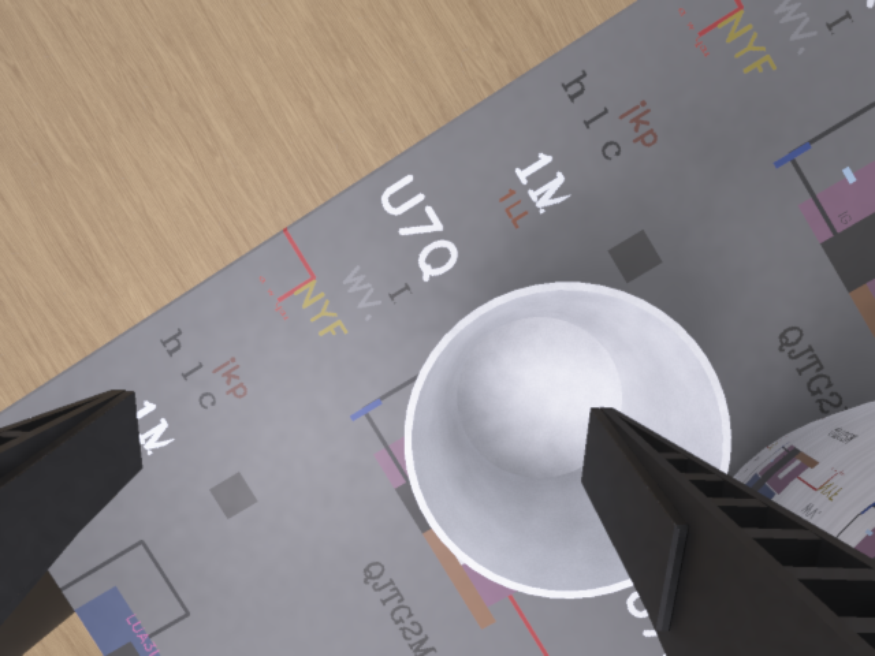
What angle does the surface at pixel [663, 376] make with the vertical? 10 deg
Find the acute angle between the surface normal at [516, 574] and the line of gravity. 81 deg
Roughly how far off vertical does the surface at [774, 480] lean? 15 deg
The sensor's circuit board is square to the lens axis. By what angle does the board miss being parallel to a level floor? 6 deg
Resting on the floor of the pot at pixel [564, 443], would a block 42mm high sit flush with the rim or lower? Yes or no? Yes
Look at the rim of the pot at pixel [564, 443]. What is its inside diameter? 99mm
